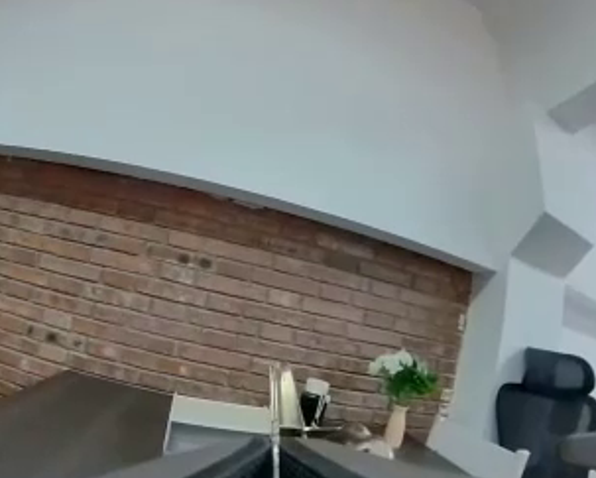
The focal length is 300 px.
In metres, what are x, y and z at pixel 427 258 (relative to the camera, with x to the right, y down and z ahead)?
(0.513, 0.068, 1.139)

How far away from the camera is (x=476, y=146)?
3.809 feet

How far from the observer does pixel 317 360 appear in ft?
3.096

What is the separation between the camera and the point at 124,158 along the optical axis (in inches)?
31.65

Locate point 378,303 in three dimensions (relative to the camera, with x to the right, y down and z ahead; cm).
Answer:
(29.4, 22.9, 104.5)

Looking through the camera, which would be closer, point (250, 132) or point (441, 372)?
point (250, 132)

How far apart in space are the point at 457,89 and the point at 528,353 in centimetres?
111.9

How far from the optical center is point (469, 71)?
1.279 m

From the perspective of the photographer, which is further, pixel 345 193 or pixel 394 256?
pixel 394 256

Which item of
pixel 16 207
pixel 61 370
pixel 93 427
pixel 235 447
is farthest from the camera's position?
pixel 16 207

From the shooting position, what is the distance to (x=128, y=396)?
683mm

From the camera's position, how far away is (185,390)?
0.814 m

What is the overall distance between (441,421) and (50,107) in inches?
66.00

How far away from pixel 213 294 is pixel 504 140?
1.402 metres

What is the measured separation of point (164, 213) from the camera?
3.041ft

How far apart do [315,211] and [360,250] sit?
259 mm

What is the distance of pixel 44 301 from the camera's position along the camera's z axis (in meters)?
0.758

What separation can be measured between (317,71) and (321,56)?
0.288 ft

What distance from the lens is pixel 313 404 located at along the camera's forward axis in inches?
29.94

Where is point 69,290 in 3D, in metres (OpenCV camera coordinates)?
(-0.737, 0.145, 0.791)

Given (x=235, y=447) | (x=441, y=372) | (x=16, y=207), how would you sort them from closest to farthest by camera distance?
(x=235, y=447)
(x=16, y=207)
(x=441, y=372)

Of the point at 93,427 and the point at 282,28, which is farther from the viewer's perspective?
the point at 282,28

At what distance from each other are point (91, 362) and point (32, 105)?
903mm
